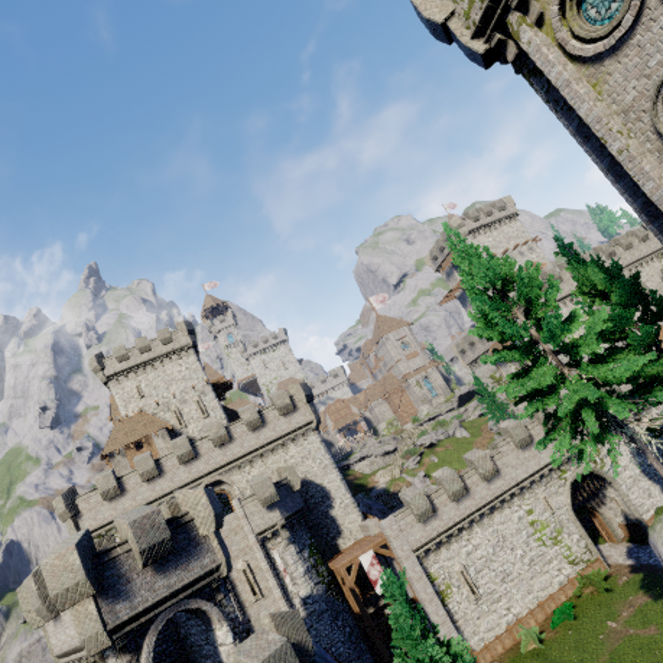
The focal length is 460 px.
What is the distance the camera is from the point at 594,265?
67.4 feet

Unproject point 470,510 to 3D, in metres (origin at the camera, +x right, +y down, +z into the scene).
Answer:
(9.93, 13.07, 33.00)

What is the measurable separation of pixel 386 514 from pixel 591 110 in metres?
54.0

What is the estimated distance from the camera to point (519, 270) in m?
17.2

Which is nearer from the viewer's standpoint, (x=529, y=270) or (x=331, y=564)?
(x=529, y=270)

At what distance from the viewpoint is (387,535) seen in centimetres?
3133

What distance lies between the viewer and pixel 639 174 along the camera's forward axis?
42.5ft

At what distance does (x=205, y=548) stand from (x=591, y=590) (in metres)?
27.9

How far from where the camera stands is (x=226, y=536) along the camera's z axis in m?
31.4

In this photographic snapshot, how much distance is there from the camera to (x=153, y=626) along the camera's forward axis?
1620 centimetres

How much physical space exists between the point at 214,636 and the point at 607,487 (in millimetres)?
33366

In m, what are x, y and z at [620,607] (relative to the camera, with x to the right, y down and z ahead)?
(17.91, 17.29, 28.41)

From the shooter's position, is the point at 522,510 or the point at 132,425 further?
the point at 132,425

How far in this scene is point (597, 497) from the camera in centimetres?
3856

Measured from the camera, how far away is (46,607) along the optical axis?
1621 cm

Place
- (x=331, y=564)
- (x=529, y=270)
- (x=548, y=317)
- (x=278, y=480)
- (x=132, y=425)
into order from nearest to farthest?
(x=548, y=317)
(x=529, y=270)
(x=331, y=564)
(x=278, y=480)
(x=132, y=425)

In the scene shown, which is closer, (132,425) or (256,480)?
(256,480)

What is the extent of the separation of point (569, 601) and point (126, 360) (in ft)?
152

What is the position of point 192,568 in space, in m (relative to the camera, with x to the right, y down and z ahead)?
(-5.62, 9.61, 17.93)

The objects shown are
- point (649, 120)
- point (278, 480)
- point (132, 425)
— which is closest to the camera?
point (649, 120)

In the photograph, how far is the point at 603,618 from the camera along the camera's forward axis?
92.3 feet

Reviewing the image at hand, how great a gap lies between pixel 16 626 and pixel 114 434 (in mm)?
46422

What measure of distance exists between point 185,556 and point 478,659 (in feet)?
74.9
